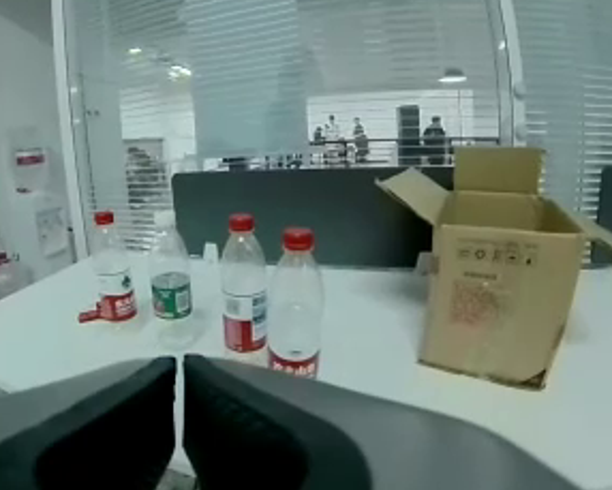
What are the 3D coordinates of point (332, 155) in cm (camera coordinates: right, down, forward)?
(7.5, -22.7, 83.9)

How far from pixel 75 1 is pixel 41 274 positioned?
1722 millimetres

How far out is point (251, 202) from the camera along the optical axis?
0.814 meters

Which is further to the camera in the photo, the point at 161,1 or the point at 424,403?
the point at 161,1

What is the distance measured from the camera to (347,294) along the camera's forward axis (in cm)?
72.9

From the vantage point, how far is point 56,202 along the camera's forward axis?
1.687 metres

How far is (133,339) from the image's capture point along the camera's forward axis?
0.503 metres

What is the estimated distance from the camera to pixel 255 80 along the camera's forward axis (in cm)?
78.2

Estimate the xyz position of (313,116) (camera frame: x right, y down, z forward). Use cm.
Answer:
(3.2, -32.3, 80.9)

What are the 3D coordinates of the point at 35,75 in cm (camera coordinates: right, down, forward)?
(-186.6, -122.6, 154.4)

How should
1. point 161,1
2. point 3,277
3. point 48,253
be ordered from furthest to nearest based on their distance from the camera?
point 48,253, point 3,277, point 161,1

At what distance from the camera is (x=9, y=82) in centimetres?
133.7

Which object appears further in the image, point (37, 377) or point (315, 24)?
point (315, 24)

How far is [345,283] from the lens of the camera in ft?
2.552

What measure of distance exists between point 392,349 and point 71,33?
1234mm

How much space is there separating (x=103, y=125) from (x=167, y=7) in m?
0.425

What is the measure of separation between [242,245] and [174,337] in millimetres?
201

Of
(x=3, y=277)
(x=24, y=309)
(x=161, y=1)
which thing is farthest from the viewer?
(x=3, y=277)

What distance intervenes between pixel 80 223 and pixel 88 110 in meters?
0.398

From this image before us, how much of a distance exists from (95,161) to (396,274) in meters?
0.956

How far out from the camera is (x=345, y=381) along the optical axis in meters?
0.474

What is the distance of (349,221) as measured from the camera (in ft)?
2.676

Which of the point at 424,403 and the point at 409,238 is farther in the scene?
the point at 409,238
